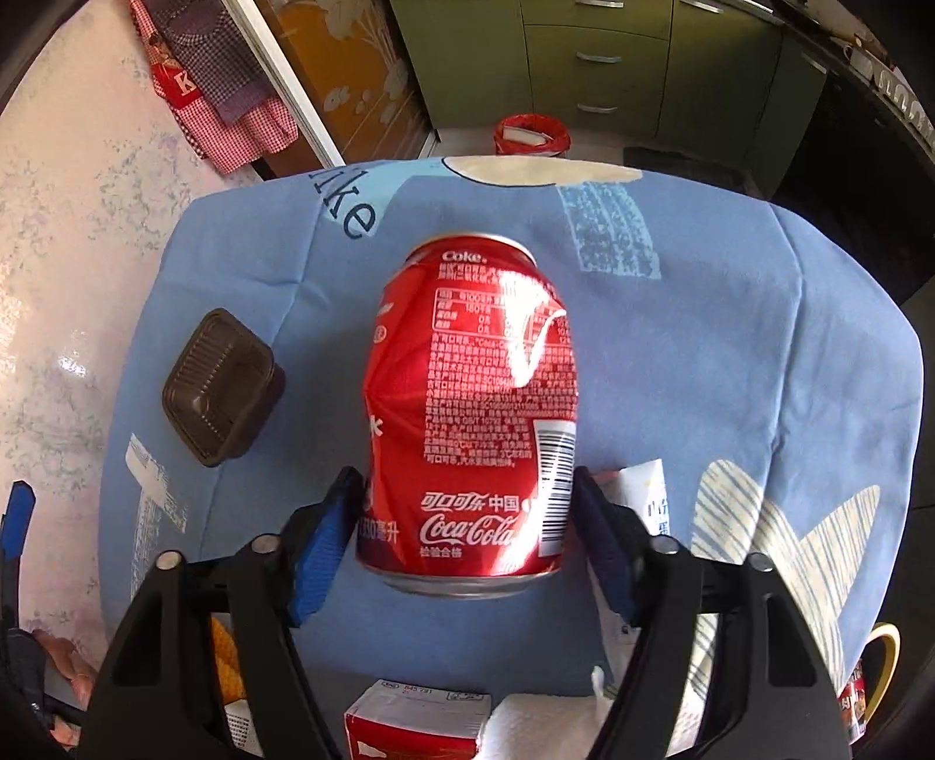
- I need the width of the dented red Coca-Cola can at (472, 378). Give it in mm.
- Around 56 mm, I'd say.
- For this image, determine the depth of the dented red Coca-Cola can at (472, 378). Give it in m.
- It's roughly 0.091 m from the lens.
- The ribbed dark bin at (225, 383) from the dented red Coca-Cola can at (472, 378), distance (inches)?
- It's about 4.7 in.
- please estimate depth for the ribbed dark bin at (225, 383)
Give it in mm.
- 138 mm.
